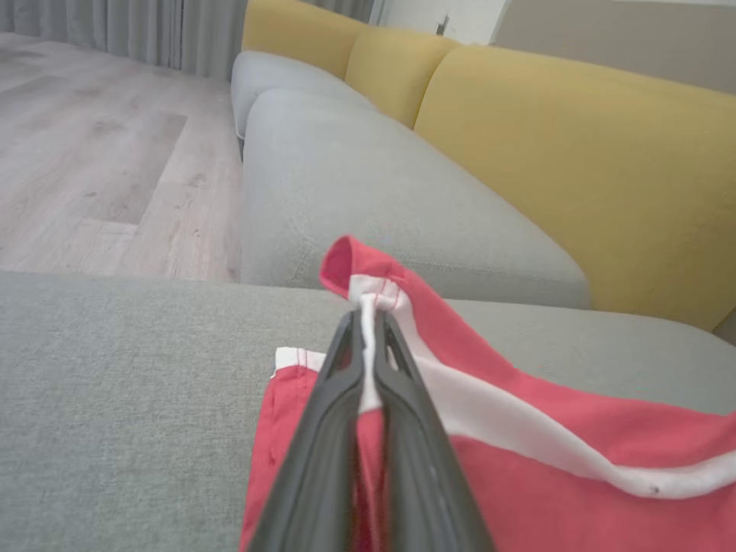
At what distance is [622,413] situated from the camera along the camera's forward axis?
0.616 feet

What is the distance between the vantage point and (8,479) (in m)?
0.133

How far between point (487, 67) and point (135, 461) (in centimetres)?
127.7

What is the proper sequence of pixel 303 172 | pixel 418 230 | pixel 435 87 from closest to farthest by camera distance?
1. pixel 418 230
2. pixel 303 172
3. pixel 435 87

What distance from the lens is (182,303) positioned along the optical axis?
25.7 centimetres

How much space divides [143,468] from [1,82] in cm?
229.7

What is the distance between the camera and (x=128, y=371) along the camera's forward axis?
192mm

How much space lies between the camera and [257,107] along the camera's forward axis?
1.166 meters

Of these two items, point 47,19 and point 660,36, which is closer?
point 660,36

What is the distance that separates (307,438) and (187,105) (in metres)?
2.451

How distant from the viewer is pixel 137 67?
8.350ft

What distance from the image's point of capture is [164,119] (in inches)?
69.44

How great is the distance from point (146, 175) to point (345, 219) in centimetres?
102.5

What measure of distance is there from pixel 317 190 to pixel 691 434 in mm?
506

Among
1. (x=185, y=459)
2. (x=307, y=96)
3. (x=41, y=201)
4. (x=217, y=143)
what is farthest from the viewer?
(x=217, y=143)

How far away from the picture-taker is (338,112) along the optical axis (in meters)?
1.048

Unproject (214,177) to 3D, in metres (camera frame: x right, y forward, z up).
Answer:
(-0.554, 1.362, 0.355)

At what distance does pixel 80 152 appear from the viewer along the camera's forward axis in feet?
4.048

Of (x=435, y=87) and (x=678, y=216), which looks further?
(x=435, y=87)

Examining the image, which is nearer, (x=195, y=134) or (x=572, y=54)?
(x=572, y=54)

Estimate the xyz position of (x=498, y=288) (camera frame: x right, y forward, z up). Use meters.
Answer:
(0.194, 0.558, -0.019)

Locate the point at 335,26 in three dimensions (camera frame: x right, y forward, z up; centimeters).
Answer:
(-19.6, 229.5, 150.4)

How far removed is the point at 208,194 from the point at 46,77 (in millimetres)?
1413
